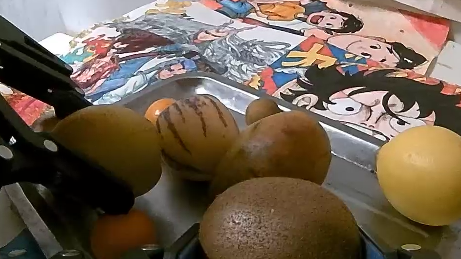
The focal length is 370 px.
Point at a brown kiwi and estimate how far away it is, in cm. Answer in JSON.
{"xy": [261, 105], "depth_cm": 26.3}
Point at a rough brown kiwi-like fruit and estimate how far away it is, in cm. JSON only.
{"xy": [280, 242], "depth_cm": 11.1}
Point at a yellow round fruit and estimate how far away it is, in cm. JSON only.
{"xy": [429, 173], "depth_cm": 17.8}
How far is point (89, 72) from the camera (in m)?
0.353
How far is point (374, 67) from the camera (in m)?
0.370
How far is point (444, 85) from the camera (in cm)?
34.0
